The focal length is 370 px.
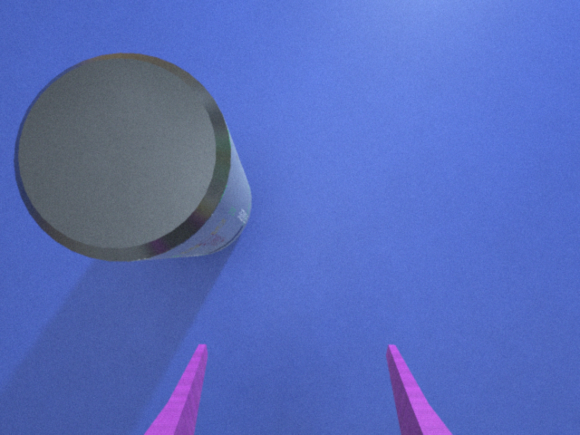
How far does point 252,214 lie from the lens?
9.18 inches

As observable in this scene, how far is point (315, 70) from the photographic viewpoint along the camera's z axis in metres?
0.243

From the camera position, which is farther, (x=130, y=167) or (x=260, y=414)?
(x=260, y=414)

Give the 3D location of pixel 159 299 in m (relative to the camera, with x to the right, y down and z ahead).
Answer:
(-0.079, 0.050, 0.226)

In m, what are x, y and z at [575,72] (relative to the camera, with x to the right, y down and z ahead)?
(0.194, -0.099, 0.252)

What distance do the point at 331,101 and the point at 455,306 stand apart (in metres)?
0.153

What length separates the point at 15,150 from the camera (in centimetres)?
11.2

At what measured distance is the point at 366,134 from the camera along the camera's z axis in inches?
9.49

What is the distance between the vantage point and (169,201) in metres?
0.110

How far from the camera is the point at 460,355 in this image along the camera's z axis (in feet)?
0.760

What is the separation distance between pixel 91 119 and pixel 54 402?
192 mm

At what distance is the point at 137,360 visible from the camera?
0.730 feet

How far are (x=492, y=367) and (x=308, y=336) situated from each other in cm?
11.7

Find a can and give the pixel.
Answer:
(130, 162)

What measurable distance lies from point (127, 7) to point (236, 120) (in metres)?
0.103

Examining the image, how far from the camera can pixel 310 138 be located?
0.785 feet

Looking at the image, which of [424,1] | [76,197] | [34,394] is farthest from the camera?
[424,1]

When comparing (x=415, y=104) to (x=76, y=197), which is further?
(x=415, y=104)
